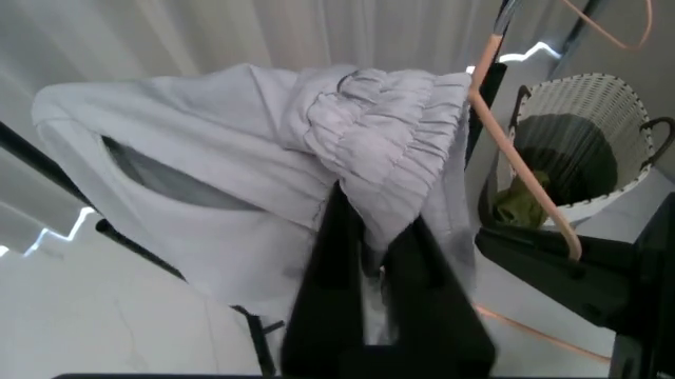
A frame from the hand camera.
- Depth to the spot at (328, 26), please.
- ~114.3 centimetres
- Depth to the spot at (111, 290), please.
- ~127.8 centimetres
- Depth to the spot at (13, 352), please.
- ~119.5 centimetres
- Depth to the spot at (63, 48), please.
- ~93.2 centimetres
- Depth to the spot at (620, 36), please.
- ~126.5 centimetres
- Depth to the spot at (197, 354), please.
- ~112.9 centimetres
